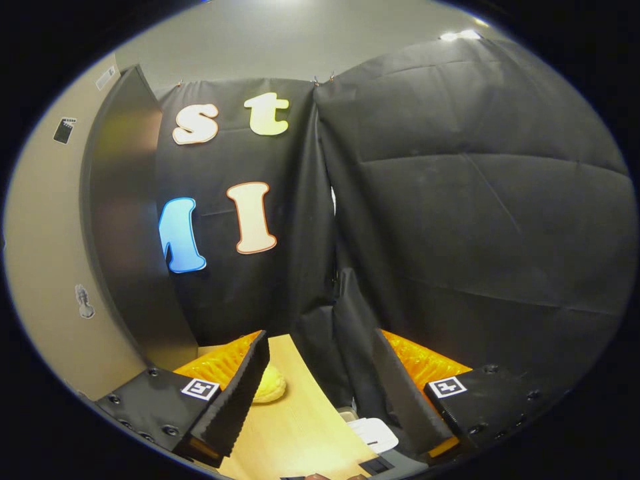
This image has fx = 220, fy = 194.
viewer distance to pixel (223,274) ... 73 centimetres.
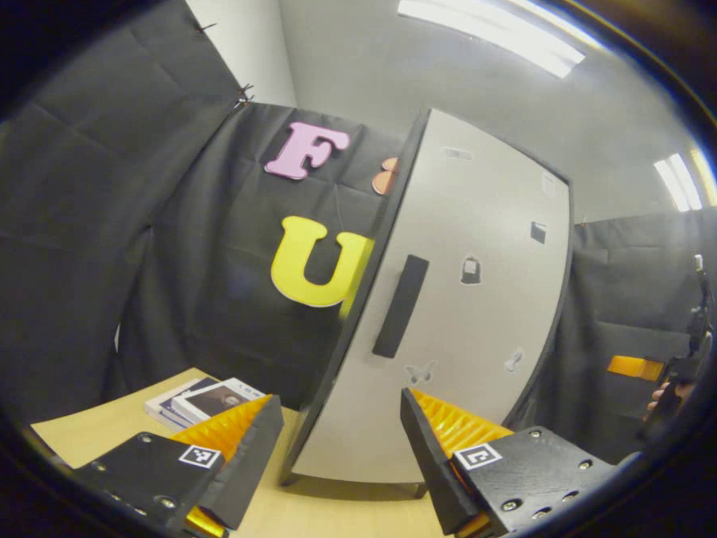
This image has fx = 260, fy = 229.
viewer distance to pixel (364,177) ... 99 centimetres.
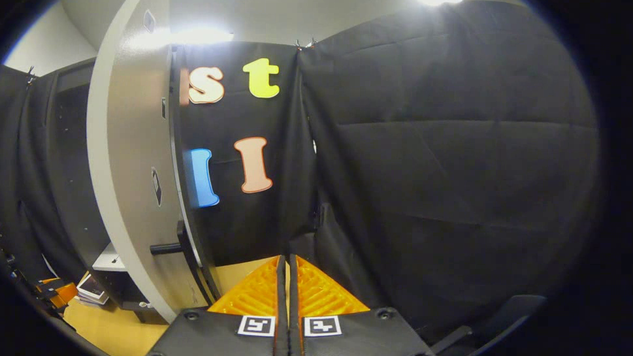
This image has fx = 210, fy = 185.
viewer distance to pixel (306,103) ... 102 centimetres.
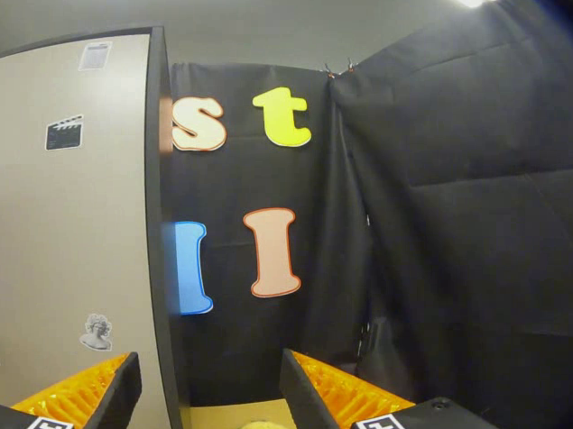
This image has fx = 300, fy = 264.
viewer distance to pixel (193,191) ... 79 centimetres.
